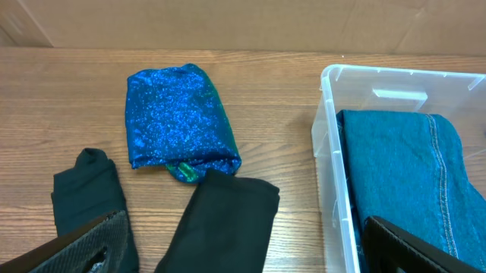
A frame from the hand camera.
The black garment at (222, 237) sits 32.2 centimeters from the camera.
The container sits 39.3 centimeters from the camera.
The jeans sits 33.7 centimeters from the camera.
